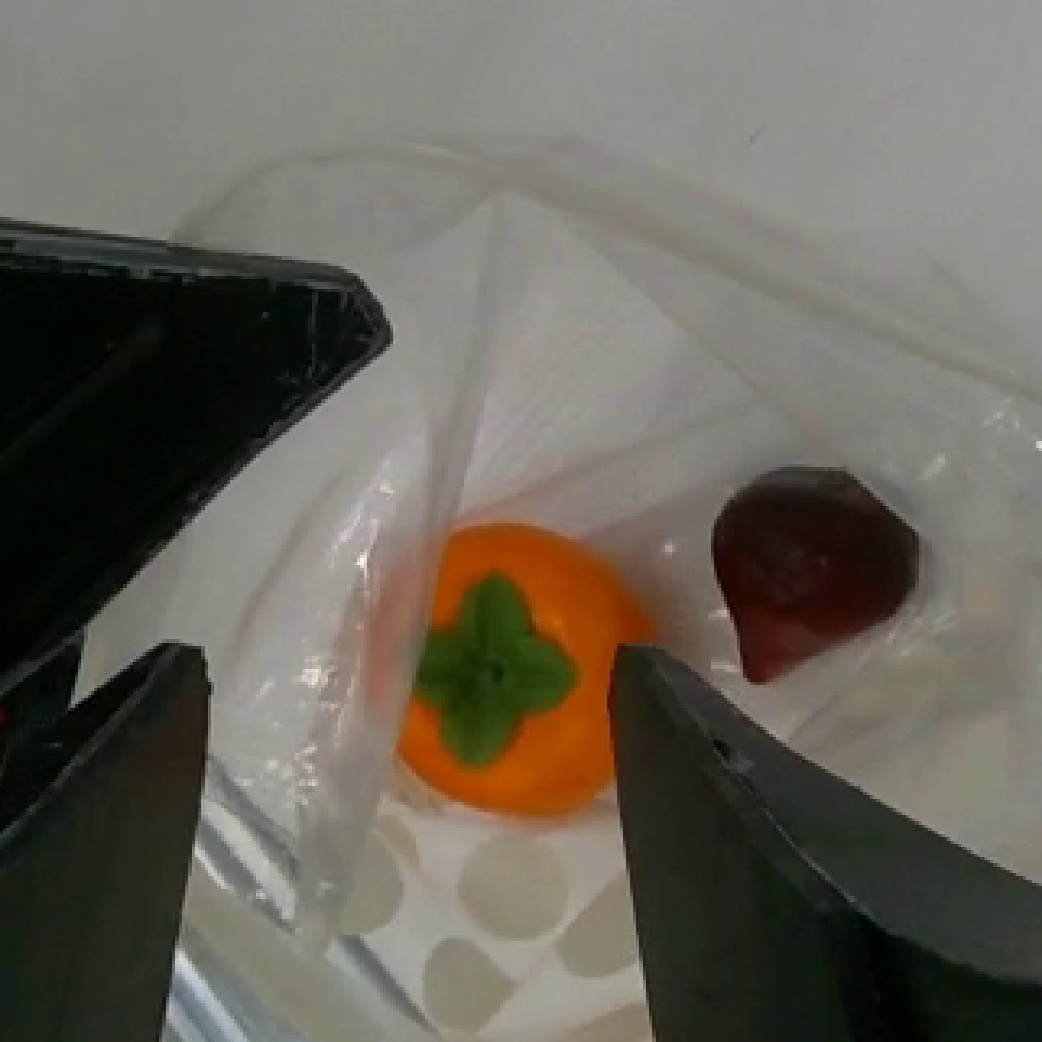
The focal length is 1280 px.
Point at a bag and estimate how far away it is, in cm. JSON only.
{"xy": [621, 342], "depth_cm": 39.6}
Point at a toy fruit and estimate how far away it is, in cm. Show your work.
Position in the image: (508, 731)
Edge pixels: (494, 811), (562, 537)
Span in pixels = √((562 - 494)² + (811 - 537)²) = 282 px
Physical span ≈ 7.7 cm
Distance = focal length · physical span / span in pixels = 1280 · 7.7 / 282 = 35.0 cm
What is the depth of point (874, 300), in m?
0.364
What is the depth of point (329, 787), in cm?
42.3
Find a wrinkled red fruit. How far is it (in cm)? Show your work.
Position in the image: (816, 559)
Edge pixels: (725, 600), (892, 513)
Span in pixels = √((892 - 725)² + (600 - 513)²) = 188 px
Physical span ≈ 4.8 cm
Distance = focal length · physical span / span in pixels = 1280 · 4.8 / 188 = 32.7 cm
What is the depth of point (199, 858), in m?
0.441
